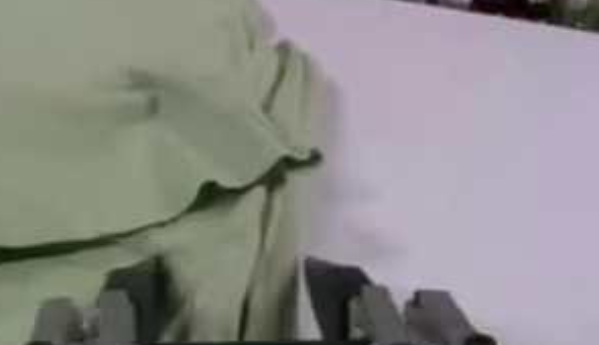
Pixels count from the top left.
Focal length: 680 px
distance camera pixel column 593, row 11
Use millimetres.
approximately 1260 millimetres
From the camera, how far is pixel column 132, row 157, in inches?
approximately 10.6 inches
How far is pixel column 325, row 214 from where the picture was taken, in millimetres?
approximately 276 millimetres
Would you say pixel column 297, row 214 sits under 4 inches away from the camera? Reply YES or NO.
NO
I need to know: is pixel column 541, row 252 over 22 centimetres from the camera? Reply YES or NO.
YES
